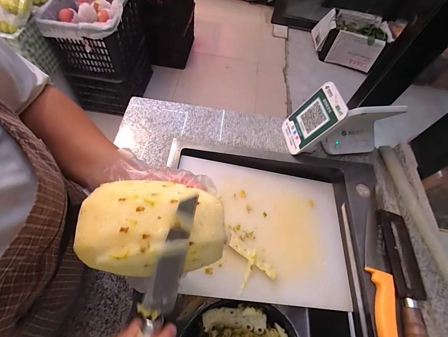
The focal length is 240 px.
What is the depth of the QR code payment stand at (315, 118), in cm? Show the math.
Edge pixels: (287, 146), (341, 96)
Actual span ≈ 16.5 cm
Apparent span = √((341 − 287)² + (146 − 96)²) = 74 px
Distance from the camera = focal length × actual span / apparent span = 240 × 16.5 / 74 = 53.5 cm
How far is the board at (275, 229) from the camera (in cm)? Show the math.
Edge pixels: (180, 290), (350, 290)
Actual span ≈ 35.8 cm
Apparent span = 350 − 180 = 170 px
Distance from the camera = focal length × actual span / apparent span = 240 × 35.8 / 170 = 50.5 cm
